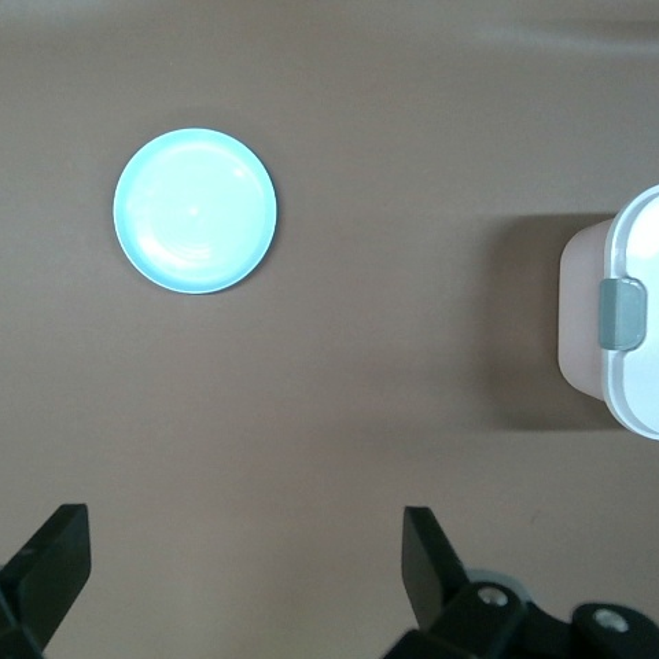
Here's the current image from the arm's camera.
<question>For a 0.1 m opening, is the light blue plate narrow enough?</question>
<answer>nope</answer>
